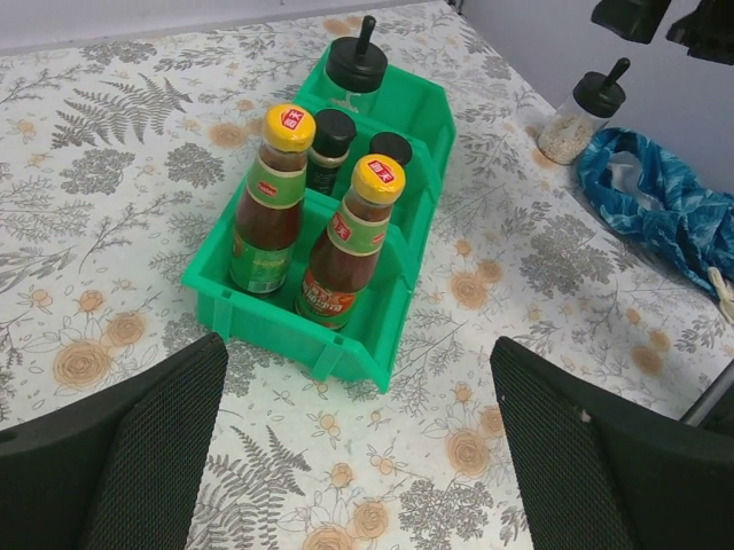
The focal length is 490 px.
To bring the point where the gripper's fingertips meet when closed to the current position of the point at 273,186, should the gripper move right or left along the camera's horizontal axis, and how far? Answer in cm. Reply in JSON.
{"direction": "left", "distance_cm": 6.1}

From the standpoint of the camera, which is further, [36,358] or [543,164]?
[543,164]

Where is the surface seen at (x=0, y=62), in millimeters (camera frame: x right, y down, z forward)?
(-384, -223, 513)

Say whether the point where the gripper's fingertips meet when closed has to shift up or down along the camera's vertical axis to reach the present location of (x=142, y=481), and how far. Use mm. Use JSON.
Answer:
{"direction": "down", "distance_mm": 19}

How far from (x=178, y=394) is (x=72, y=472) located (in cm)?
3.9

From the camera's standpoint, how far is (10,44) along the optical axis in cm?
53.3

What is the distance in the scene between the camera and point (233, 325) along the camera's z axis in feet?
1.328

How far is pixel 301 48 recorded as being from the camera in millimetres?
672

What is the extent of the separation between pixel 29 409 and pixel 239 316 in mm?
162

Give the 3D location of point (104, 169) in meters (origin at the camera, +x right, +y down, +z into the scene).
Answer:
(-0.256, -0.104, 0.480)

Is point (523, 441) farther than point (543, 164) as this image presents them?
No

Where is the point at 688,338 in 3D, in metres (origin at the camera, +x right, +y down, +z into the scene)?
(0.386, 0.076, 0.585)

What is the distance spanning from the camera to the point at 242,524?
1.156 feet

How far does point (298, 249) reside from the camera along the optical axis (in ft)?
1.522

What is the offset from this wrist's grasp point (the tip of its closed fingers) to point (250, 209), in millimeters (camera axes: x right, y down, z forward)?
(-82, -68, 208)

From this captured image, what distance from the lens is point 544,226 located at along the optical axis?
0.618 m

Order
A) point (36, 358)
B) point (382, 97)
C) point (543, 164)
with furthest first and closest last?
point (543, 164), point (382, 97), point (36, 358)

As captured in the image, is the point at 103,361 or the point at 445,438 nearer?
the point at 103,361

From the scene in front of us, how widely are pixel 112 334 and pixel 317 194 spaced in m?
0.205

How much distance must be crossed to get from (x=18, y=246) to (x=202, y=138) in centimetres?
21.0

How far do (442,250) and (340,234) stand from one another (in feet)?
0.756

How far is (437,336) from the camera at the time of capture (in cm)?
48.6

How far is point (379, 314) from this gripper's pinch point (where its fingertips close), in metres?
0.298

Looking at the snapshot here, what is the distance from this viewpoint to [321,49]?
0.683 meters

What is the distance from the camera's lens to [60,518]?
2.65 inches

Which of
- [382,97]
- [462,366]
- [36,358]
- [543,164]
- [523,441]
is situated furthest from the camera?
[543,164]

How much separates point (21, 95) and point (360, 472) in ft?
1.633
